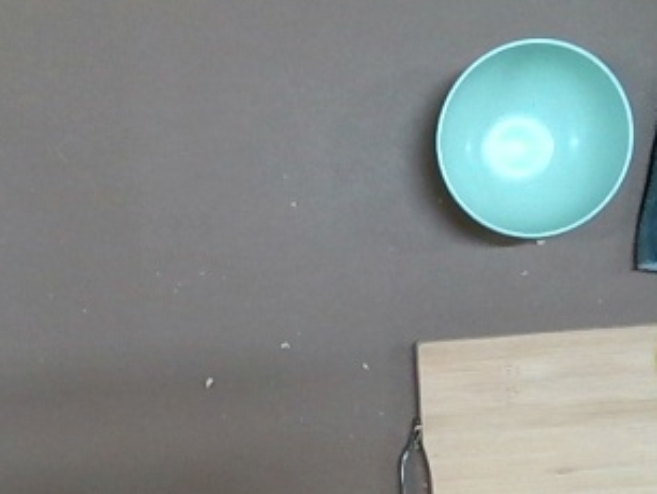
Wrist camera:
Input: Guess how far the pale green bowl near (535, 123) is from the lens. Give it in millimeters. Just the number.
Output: 607
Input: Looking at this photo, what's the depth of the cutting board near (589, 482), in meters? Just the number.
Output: 0.636
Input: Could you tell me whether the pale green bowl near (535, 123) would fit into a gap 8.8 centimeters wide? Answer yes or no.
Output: No
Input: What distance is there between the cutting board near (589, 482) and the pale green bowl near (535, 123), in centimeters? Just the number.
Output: 27.4
